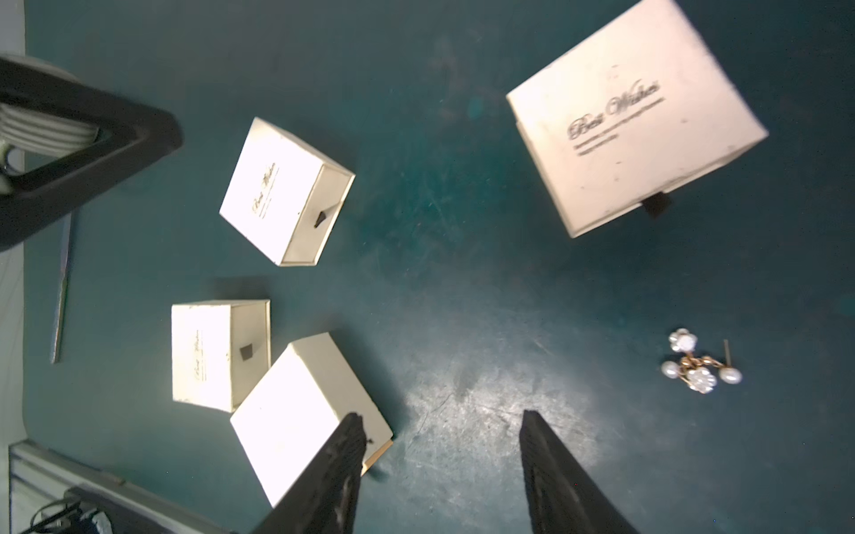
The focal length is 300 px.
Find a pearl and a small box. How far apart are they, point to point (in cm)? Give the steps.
Pearl: at (728, 373), depth ≈ 14.8 cm
Small box: at (310, 390), depth ≈ 20.6 cm
Offset in the image plane ≈ 23.2 cm
Depth offset = 20.6 - 14.8 = 5.8 cm
Straight-line distance = √(offset in the image plane² + depth offset²) = √(23.2² + 5.8²) = 23.9 cm
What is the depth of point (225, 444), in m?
0.29
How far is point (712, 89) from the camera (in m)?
0.13
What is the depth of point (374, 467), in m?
0.23
